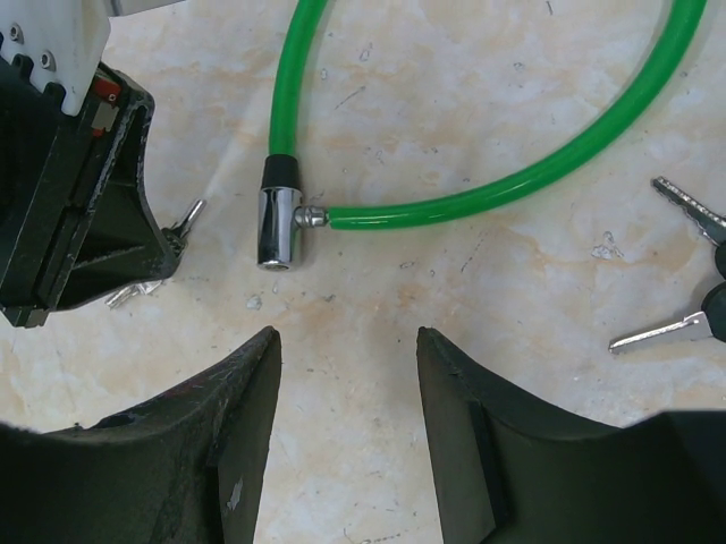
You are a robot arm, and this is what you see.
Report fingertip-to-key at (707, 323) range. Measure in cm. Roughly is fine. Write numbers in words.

fourteen centimetres

